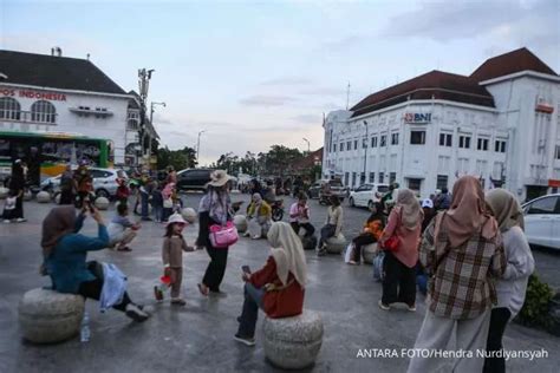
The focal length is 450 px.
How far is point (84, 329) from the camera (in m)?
4.605
